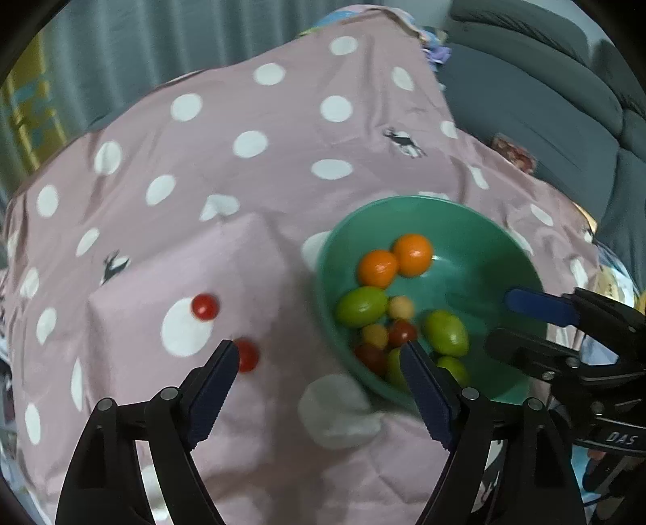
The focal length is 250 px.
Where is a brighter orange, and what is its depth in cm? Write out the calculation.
Position in the image: (414, 250)
Edges: (407, 234), (420, 274)
Apparent size = sqrt((420 - 407)^2 + (274 - 234)^2) = 42 px
Physical size ≈ 4.4 cm
Depth = focal length * physical size / apparent size = 250 * 4.4 / 42 = 26.2 cm
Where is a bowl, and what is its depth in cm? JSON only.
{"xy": [479, 261], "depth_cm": 23.7}
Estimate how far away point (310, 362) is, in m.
0.20
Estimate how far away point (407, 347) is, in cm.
10.7
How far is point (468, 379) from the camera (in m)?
0.17
